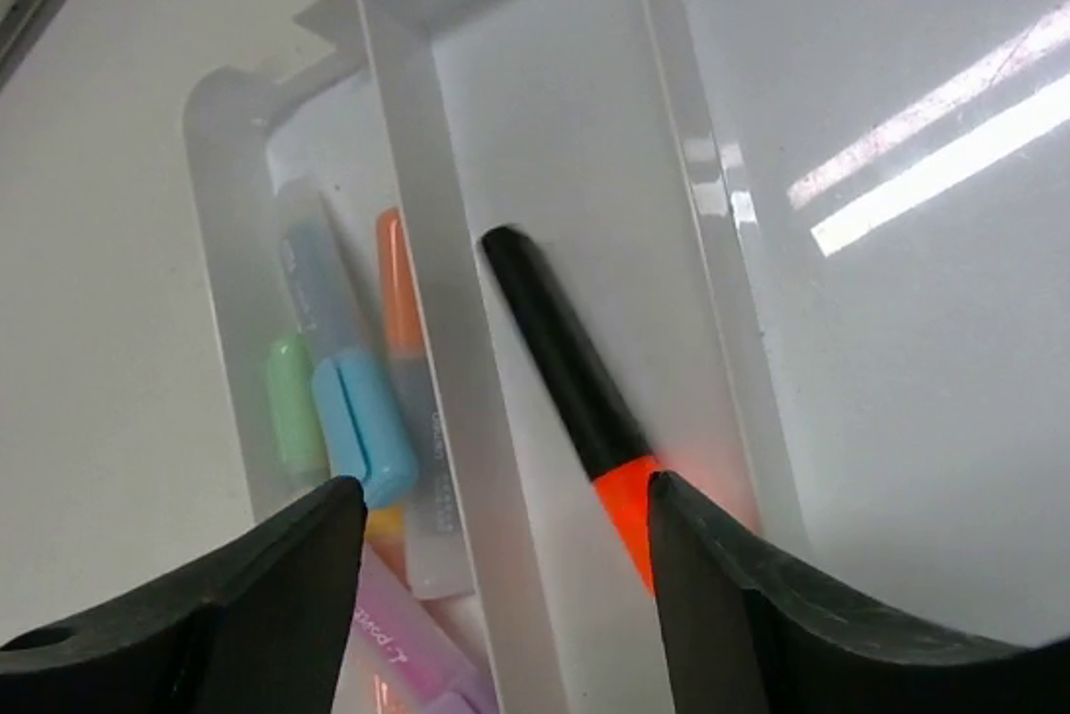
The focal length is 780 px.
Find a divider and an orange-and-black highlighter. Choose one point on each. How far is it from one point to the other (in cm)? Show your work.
Divider: pixel (460, 425), depth ~ 21.5 cm
Orange-and-black highlighter: pixel (568, 396), depth ~ 21.1 cm
Gap in the image plane ~ 3.1 cm
Depth gap = 21.5 - 21.1 = 0.4 cm
Straight-line distance = sqrt(gap in the image plane**2 + depth gap**2) = sqrt(3.1**2 + 0.4**2) = 3.1 cm
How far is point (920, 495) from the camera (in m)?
0.180
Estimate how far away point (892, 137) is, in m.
0.179
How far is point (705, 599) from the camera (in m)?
0.100
